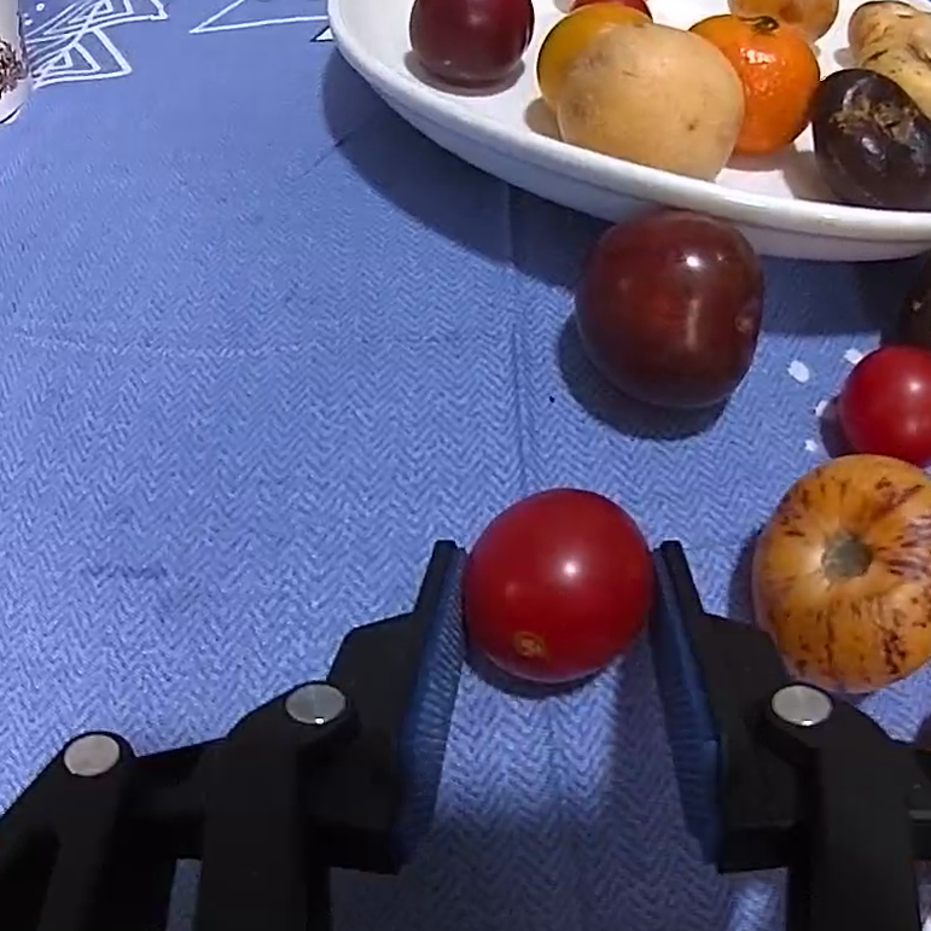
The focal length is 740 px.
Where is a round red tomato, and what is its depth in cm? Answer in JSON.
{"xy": [556, 588], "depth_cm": 10.3}
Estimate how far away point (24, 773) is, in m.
0.091
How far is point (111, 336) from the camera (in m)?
0.155
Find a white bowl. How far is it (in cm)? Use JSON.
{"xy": [502, 131], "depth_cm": 15.2}
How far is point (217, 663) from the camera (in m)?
0.112
